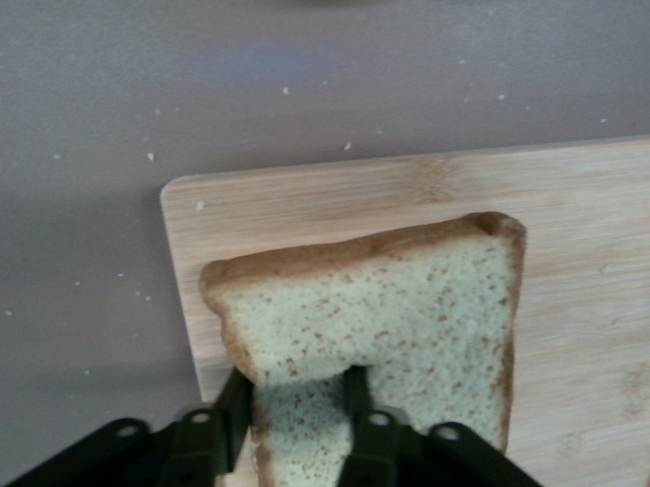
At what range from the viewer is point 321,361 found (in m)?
0.139

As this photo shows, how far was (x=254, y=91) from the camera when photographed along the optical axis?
14.2 cm

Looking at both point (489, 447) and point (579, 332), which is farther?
point (579, 332)

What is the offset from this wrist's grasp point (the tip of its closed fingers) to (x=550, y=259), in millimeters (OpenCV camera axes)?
(107, -54, 5)

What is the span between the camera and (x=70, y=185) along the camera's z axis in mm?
141

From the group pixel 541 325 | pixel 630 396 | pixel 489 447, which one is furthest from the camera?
pixel 630 396

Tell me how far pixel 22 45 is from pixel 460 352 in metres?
0.185

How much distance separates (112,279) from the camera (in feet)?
0.504

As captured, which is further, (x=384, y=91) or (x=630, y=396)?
(x=630, y=396)

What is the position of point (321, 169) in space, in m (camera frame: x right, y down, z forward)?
(-0.002, -0.027, 0.143)

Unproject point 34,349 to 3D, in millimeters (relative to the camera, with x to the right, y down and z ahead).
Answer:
(-118, 42, 157)

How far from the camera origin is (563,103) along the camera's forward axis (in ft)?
0.535

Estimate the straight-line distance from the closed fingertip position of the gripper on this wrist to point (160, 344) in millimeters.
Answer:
62

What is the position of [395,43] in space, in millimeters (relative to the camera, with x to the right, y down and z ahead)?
(25, -75, 146)

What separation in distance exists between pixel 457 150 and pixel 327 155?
54 mm

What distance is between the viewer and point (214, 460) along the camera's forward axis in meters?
0.093

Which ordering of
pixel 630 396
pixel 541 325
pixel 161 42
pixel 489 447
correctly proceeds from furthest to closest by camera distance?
pixel 630 396, pixel 541 325, pixel 161 42, pixel 489 447

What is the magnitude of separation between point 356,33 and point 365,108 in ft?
0.085

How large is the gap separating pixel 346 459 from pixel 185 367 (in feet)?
0.335

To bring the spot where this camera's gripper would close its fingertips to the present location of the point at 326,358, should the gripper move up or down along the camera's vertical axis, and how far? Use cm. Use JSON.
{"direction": "up", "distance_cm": 2.0}

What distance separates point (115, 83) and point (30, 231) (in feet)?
0.207

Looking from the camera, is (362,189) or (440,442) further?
(362,189)

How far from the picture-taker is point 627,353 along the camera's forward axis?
0.632 ft

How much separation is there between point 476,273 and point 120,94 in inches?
5.53

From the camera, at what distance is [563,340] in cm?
18.3

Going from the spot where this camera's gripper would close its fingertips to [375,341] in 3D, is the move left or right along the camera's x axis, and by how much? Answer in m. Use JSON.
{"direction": "right", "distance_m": 0.028}

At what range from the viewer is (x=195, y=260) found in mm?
144
